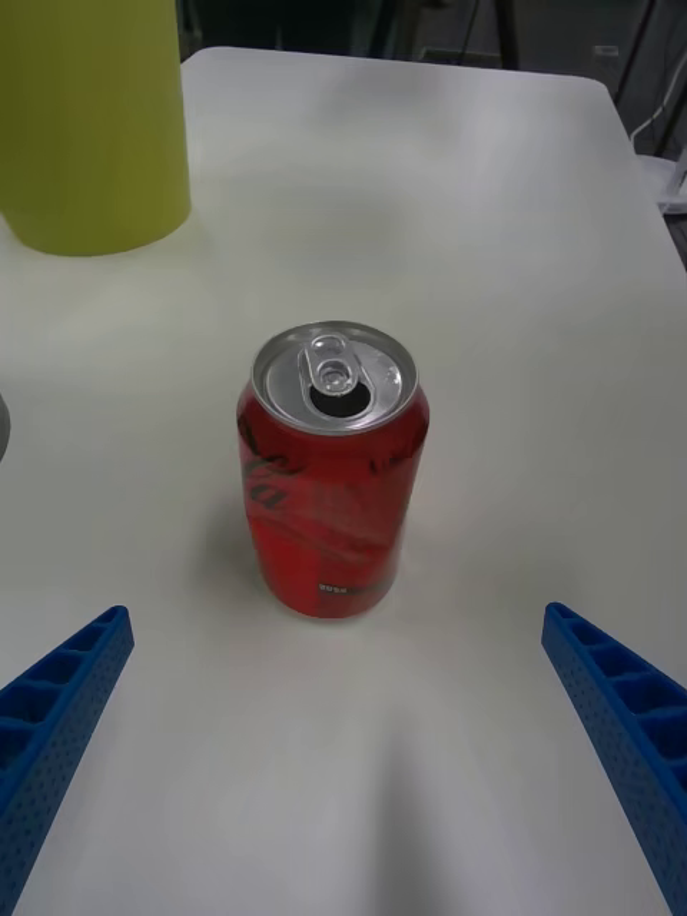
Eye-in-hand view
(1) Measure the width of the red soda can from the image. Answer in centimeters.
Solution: 6.0
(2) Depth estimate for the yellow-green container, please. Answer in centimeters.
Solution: 39.7
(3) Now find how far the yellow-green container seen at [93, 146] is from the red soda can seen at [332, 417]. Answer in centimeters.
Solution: 35.2
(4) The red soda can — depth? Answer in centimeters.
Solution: 17.5
